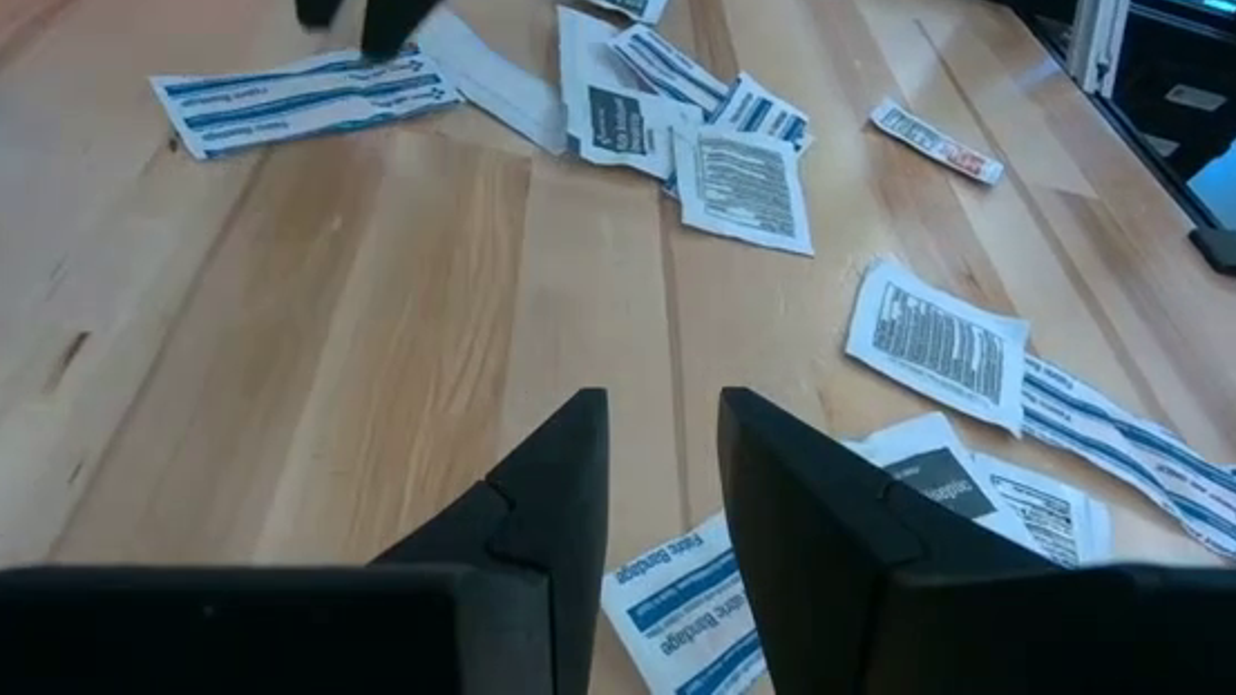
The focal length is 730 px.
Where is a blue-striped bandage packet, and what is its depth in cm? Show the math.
Position in the image: (336, 92)
Edge pixels: (171, 119), (448, 82)
Size in the image = √((448 − 171)² + (119 − 82)²) = 279 px
Real size ≈ 8.8 cm
Distance from the camera = focal length × real size / size in the image = 730 × 8.8 / 279 = 23.0 cm
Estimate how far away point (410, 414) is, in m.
0.165
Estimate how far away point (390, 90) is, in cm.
24.4
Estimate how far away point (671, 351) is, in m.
0.199
